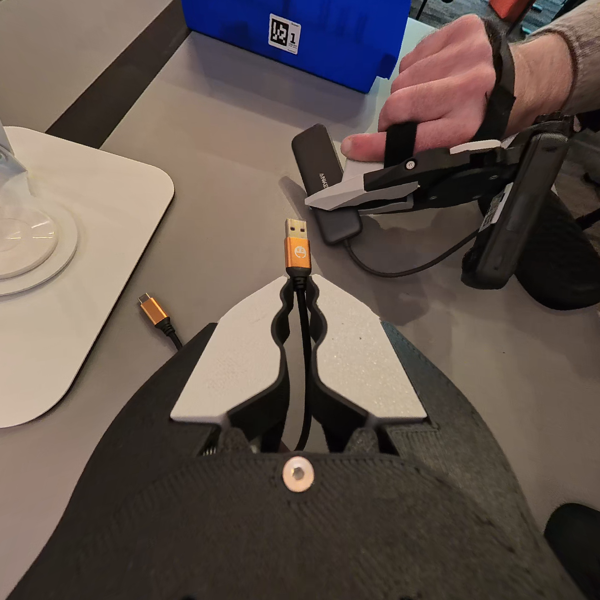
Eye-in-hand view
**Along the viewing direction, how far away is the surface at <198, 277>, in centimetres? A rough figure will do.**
21 centimetres or so.

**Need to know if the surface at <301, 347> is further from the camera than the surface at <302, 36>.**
no

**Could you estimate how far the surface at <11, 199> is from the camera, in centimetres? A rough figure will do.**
Roughly 20 centimetres.

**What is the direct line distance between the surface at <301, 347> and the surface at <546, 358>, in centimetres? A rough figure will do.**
I get 26 centimetres.

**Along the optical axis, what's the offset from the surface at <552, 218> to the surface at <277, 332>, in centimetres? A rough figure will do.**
-22 centimetres.

